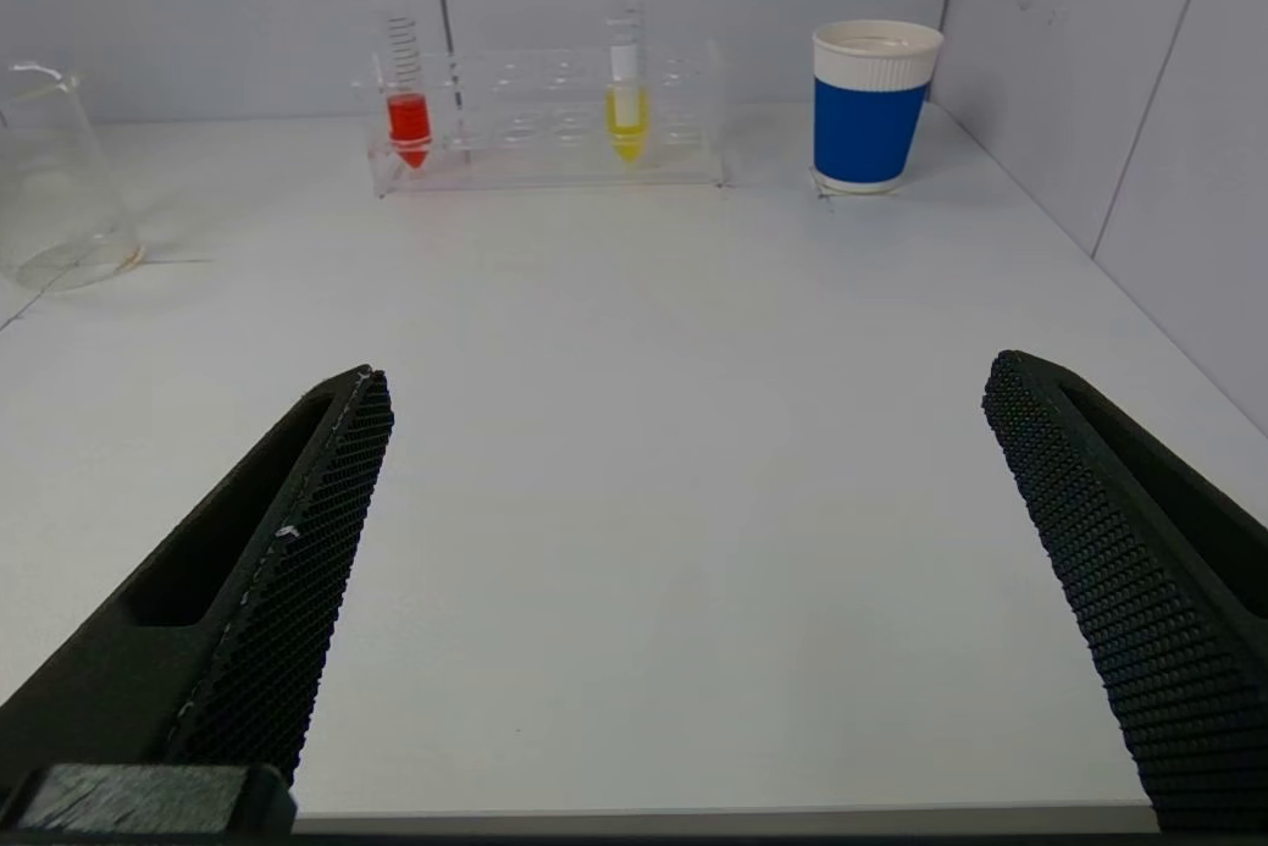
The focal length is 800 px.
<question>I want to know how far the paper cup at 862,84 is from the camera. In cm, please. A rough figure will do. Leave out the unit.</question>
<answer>47</answer>
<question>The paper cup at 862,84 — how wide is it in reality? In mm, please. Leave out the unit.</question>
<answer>63</answer>
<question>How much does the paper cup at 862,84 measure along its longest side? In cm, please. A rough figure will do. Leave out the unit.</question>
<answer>11</answer>
